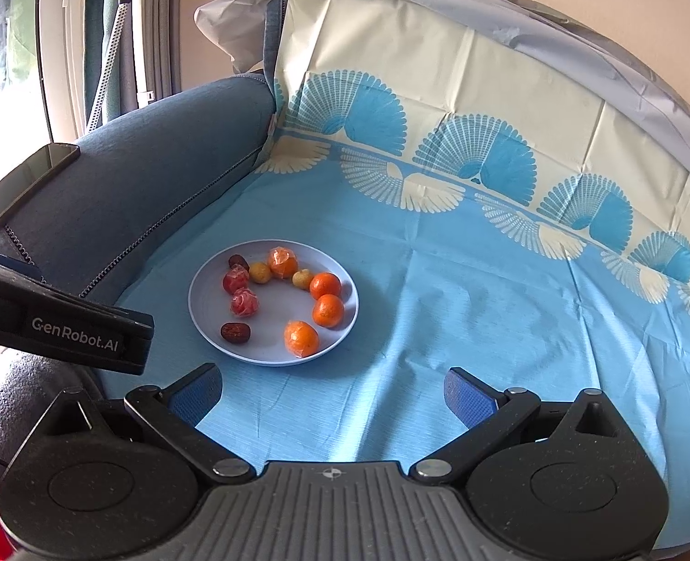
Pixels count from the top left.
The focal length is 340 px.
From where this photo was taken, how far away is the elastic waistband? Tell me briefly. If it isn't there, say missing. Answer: missing
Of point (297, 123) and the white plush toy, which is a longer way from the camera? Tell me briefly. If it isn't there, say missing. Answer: missing
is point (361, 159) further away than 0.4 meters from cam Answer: yes
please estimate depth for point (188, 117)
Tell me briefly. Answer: About 0.467 meters.
